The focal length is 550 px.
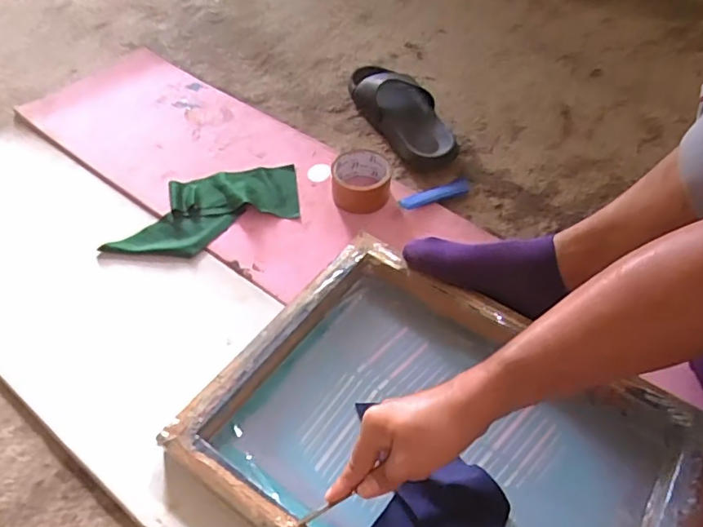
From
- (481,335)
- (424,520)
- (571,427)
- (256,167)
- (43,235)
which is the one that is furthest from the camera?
(256,167)

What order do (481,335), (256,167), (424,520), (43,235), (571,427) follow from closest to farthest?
1. (424,520)
2. (571,427)
3. (481,335)
4. (43,235)
5. (256,167)

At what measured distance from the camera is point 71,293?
0.70 metres

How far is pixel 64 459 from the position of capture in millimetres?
569

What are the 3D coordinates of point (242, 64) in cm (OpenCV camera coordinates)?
(-20.6, -37.5, 103.0)

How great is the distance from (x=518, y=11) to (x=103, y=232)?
3.048ft

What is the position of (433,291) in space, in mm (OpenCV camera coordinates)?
(97, 34, 652)

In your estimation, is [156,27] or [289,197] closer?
[289,197]

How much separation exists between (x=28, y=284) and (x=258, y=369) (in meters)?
0.34

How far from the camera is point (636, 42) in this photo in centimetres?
104.1

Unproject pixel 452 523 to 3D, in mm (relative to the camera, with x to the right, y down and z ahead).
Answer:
(96, 247, 520)

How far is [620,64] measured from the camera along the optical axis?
998 millimetres

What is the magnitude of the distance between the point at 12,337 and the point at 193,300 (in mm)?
211

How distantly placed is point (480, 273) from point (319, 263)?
0.20m

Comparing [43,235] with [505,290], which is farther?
[43,235]

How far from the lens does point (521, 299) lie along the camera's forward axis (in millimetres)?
619

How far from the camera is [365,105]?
915 mm

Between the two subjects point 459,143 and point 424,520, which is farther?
point 459,143

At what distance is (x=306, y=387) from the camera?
600 millimetres

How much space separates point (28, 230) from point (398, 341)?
1.684ft

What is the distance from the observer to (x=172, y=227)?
0.75m

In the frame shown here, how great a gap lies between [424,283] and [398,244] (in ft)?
0.36

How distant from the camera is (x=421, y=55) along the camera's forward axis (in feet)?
3.45
